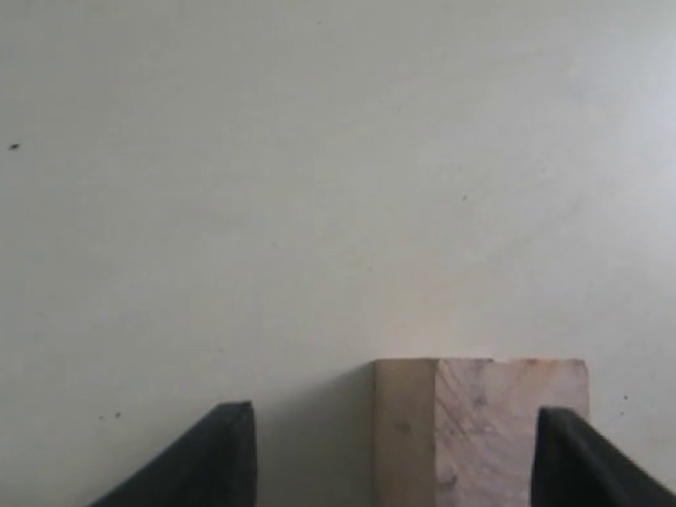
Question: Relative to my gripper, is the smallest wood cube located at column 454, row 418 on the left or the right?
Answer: Right

